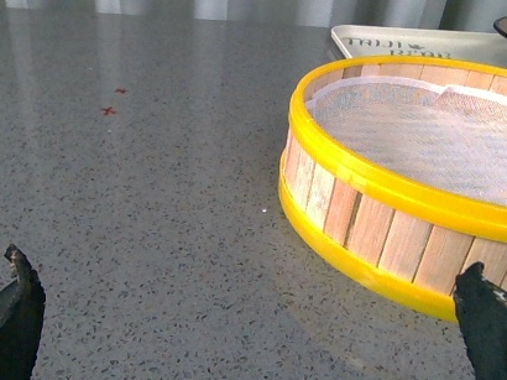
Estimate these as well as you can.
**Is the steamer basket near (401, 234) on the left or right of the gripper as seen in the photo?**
right

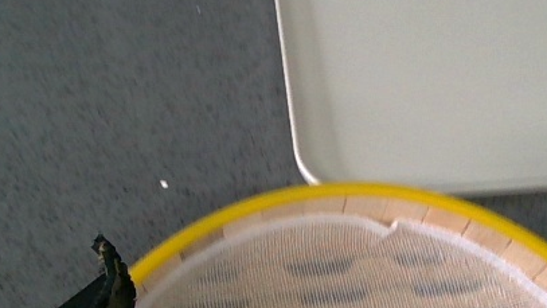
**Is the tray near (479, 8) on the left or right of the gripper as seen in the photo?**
right

